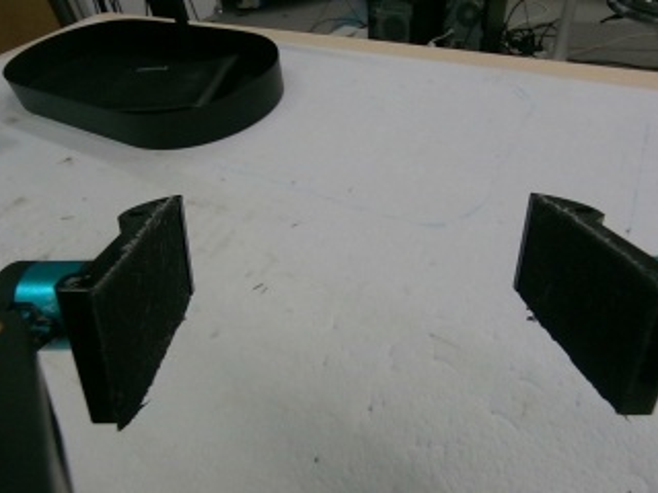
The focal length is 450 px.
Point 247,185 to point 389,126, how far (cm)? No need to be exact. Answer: 11
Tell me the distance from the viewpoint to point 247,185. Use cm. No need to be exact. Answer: 29
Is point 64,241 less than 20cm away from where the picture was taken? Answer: Nope.
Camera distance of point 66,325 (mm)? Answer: 70
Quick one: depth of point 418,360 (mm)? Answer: 186
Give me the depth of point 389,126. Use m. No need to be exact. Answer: 0.32
